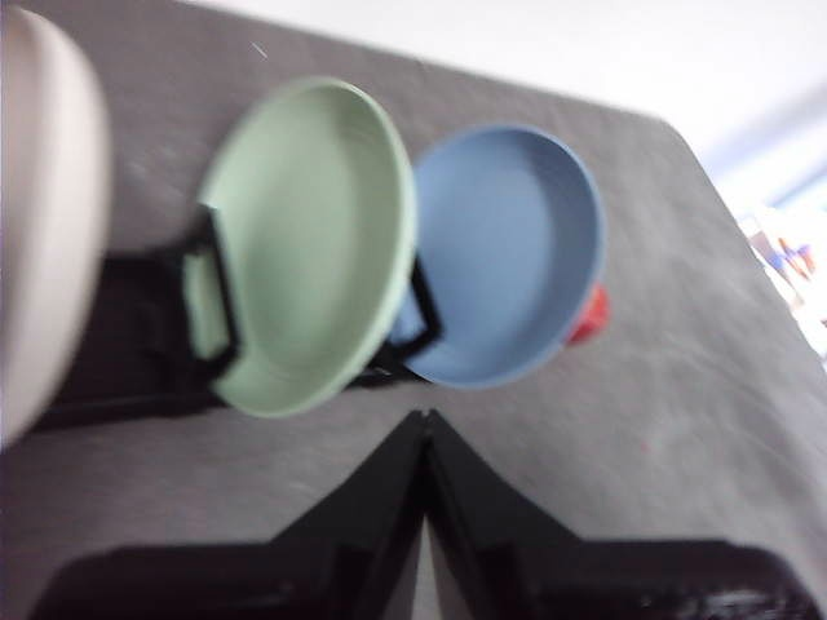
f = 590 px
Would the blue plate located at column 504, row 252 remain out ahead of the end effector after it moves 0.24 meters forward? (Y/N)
Y
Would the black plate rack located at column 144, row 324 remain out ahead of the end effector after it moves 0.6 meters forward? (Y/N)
N
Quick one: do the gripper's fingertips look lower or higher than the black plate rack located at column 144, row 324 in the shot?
lower
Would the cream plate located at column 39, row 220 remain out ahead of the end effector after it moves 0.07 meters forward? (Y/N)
Y
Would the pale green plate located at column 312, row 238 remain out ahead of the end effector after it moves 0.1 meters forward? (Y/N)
Y
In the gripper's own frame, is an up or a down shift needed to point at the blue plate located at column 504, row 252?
down
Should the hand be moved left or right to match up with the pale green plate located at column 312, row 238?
left
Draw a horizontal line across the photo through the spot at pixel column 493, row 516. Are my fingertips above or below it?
above
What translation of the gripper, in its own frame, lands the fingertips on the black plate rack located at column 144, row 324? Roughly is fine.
left by 7 inches; down by 3 inches; forward by 10 inches
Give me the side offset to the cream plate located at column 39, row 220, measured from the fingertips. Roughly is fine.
left by 5 inches
